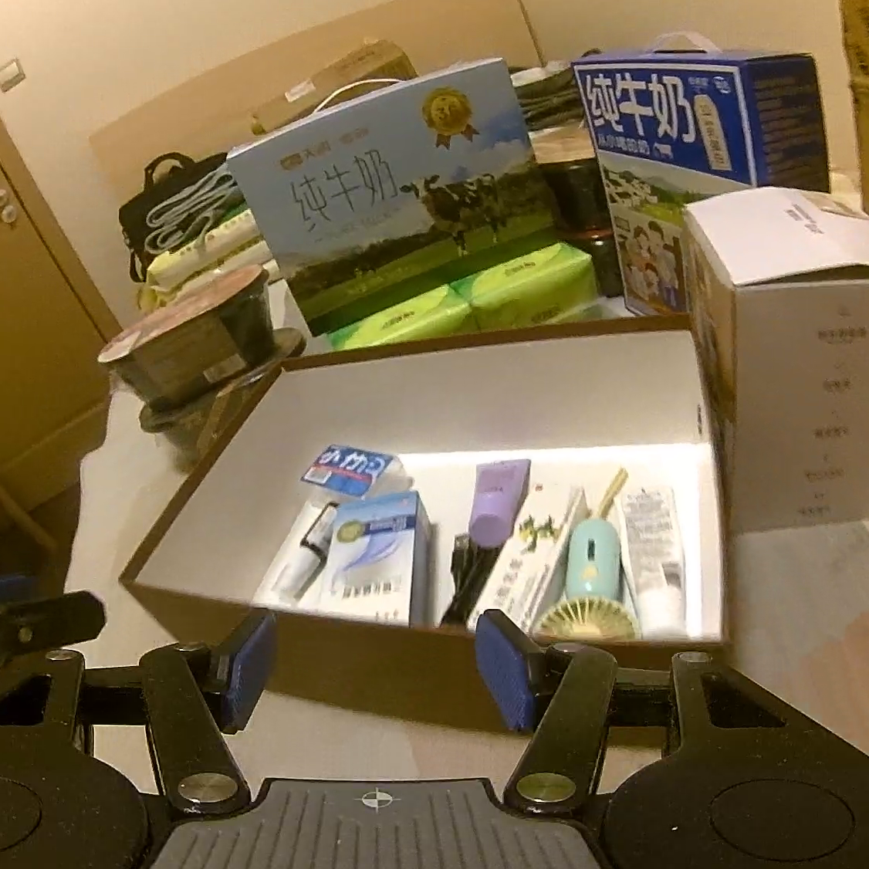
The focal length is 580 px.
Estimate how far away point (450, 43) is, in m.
1.303
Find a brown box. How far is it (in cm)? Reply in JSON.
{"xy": [379, 59], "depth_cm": 116.3}
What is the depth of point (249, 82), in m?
1.257
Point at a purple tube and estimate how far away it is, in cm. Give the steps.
Location: (499, 480)
Edges: (473, 498), (520, 506)
Apparent span = √((520 - 473)² + (506 - 498)²) = 48 px
Real span ≈ 3.3 cm
Distance from the camera = focal length · real span / apparent span = 580 · 3.3 / 48 = 39.9 cm
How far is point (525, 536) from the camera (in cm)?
37.2
